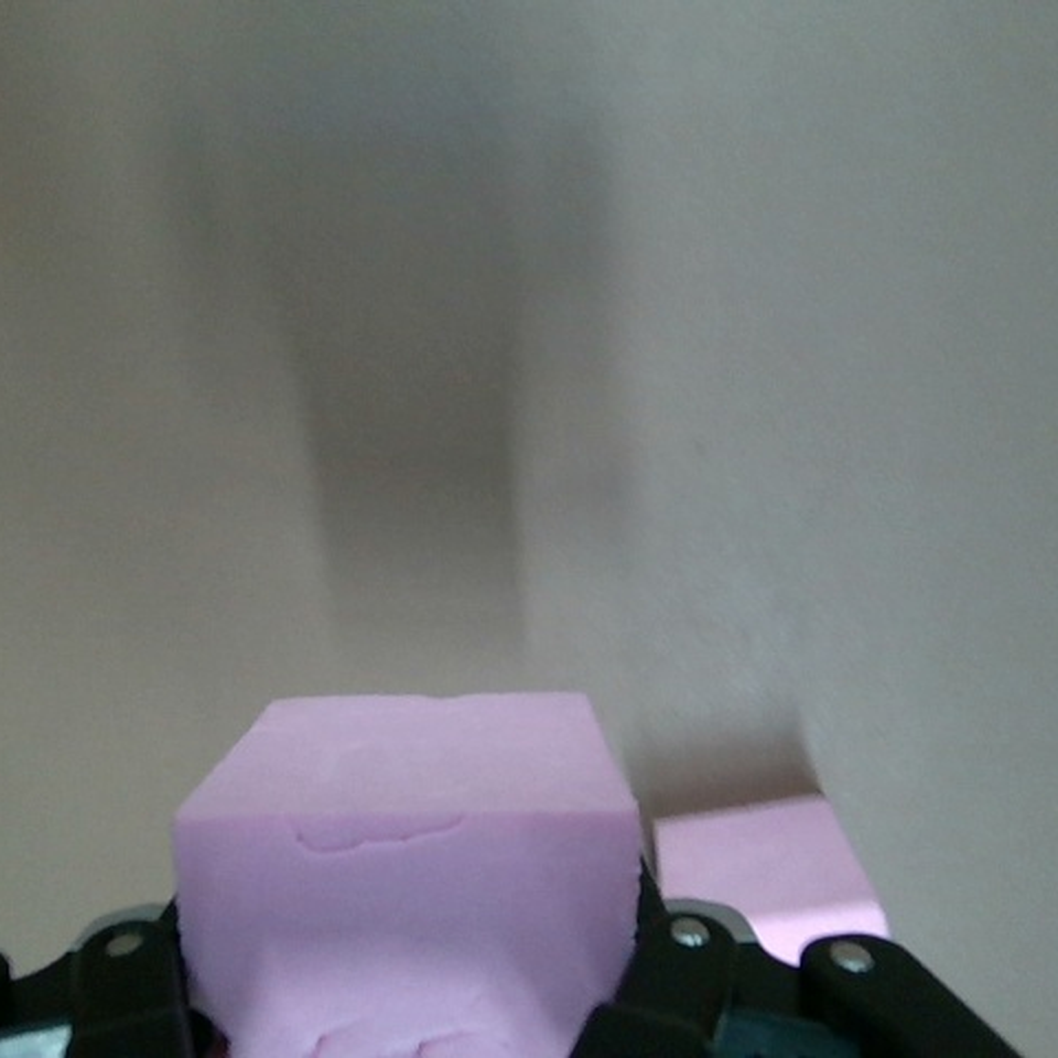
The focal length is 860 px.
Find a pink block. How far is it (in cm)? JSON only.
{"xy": [408, 869], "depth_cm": 10.8}
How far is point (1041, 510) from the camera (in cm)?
26.6
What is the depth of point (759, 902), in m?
0.266
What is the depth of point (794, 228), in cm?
26.3
